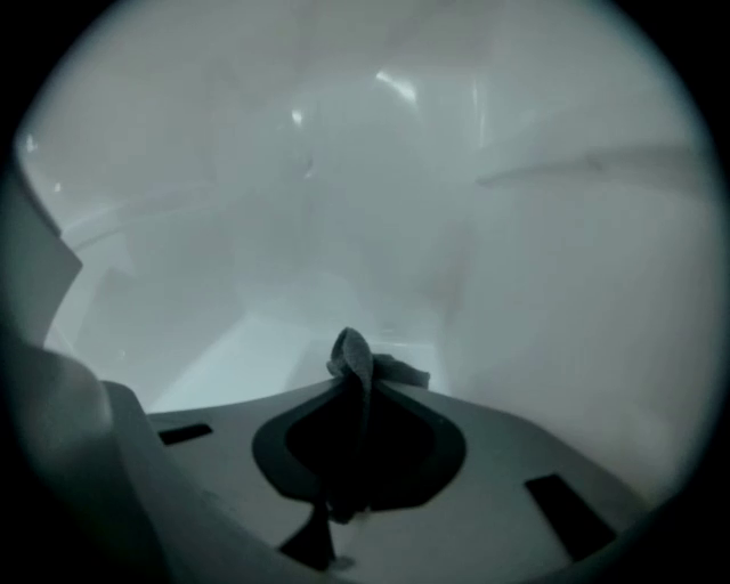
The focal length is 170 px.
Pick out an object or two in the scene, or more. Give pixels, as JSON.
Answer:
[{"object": "bunched grey cloth", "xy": [353, 357]}]

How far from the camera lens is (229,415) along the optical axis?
43mm

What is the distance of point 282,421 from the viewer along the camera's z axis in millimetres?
49

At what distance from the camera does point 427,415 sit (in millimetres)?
57

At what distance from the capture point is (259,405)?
0.056 meters
